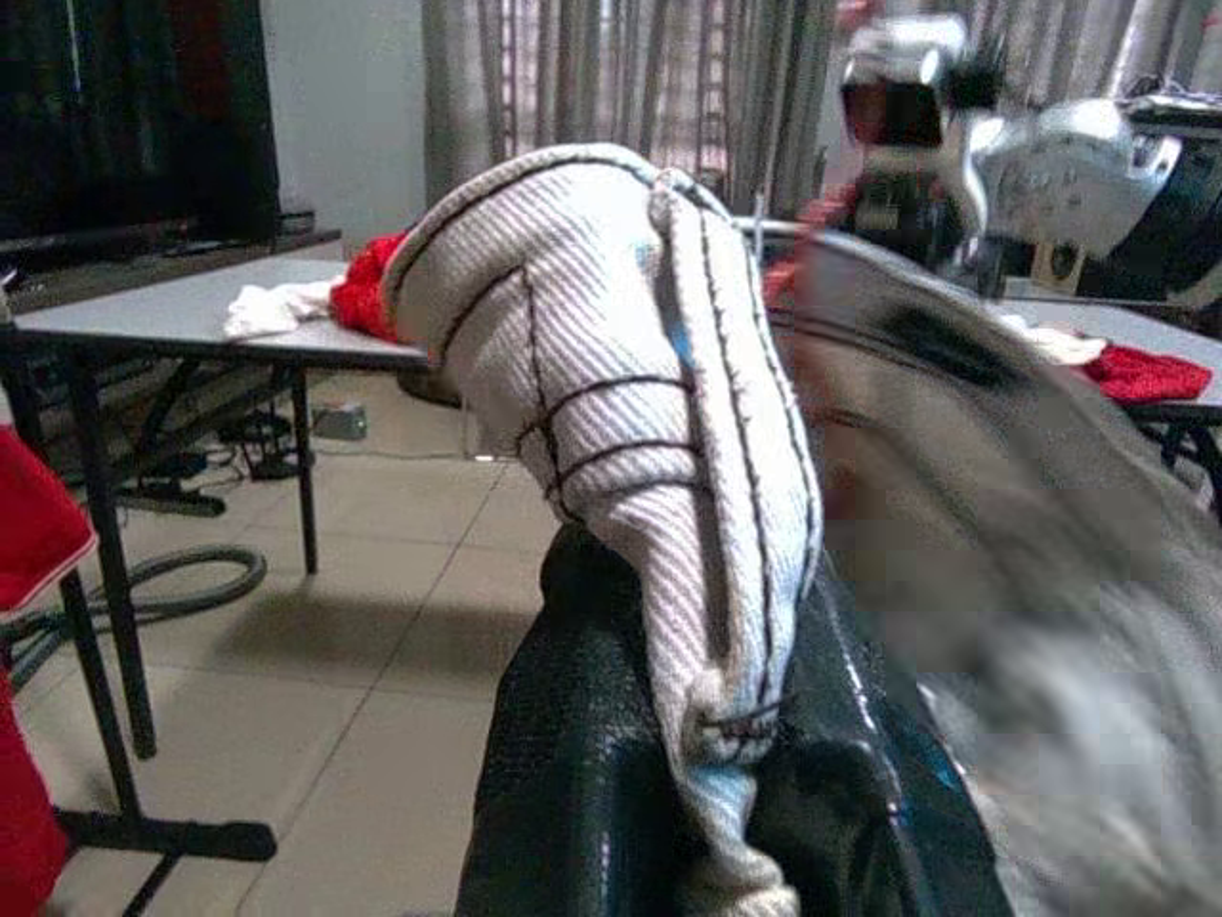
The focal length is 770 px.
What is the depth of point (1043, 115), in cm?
38.0
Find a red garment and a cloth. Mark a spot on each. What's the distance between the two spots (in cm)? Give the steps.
Red garment: at (358, 310), depth: about 95.1 cm
Cloth: at (260, 314), depth: about 93.9 cm
Offset in the image plane: about 11.7 cm
Depth offset = 95.1 - 93.9 = 1.2 cm
Distance = sqrt(offset in the image plane^2 + depth offset^2) = sqrt(11.7^2 + 1.2^2) = 11.8 cm
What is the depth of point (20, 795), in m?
0.764
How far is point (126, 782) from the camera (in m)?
0.942
